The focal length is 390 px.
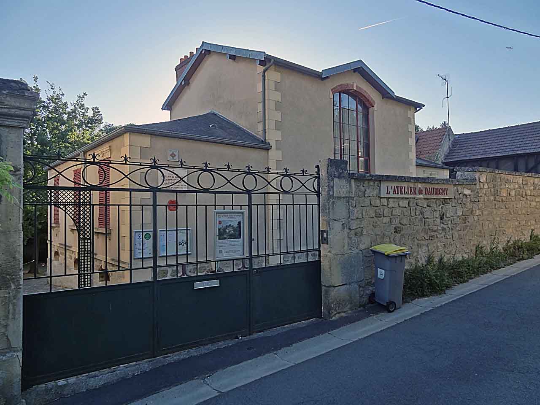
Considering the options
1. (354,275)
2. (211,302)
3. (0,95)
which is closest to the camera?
(0,95)

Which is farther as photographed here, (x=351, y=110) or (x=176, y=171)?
(x=351, y=110)

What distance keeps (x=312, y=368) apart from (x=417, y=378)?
44.8 inches

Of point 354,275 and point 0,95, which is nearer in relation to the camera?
point 0,95

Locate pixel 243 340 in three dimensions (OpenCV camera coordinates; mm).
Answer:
(-367, 1889, 5332)

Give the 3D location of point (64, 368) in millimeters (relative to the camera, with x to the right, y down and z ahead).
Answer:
(-2165, 1747, 4102)

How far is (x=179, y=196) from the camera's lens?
809 centimetres

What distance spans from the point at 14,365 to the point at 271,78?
27.2 ft

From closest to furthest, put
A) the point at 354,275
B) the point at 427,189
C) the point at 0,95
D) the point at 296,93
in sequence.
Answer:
the point at 0,95
the point at 354,275
the point at 427,189
the point at 296,93

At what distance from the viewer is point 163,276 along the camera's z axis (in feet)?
25.6

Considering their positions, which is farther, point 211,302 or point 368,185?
point 368,185

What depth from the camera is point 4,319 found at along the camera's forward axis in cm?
354

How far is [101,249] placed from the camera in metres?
9.22

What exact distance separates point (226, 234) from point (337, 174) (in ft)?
6.75

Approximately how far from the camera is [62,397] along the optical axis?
3.88m

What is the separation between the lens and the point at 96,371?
14.1 feet

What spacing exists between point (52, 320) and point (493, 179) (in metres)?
10.7

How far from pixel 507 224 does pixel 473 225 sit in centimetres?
221

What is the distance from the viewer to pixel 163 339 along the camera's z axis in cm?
473

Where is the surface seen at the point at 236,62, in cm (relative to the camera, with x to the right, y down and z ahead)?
(-95, -395, 1097)

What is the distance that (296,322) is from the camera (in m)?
6.05

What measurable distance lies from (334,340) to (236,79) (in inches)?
313

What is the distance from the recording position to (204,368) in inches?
177
